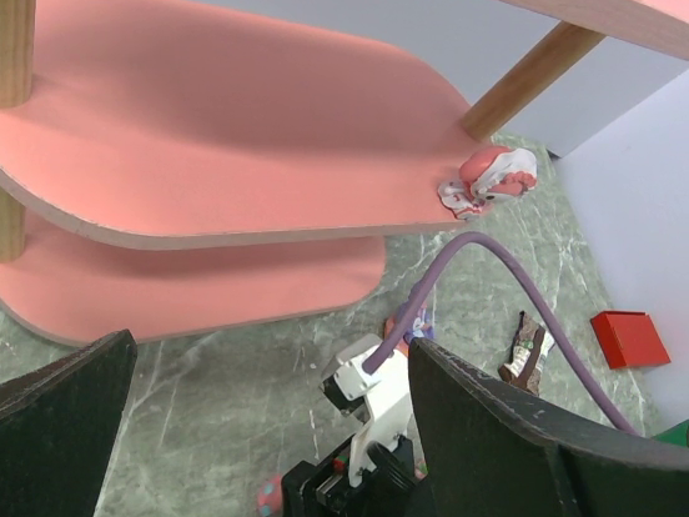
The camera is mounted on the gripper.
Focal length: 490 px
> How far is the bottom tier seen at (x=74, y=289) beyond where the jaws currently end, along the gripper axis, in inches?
That'd be 6.1in.
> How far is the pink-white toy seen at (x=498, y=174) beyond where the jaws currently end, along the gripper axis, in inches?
That'd be 7.0in.
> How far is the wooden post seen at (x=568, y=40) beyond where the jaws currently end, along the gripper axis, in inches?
That'd be 10.7in.
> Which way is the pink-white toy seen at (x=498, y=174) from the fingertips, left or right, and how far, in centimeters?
Estimate: 14.0cm right.
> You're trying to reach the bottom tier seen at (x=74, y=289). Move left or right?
Confirmed: left.
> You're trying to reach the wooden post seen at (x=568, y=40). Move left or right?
Right, that's it.
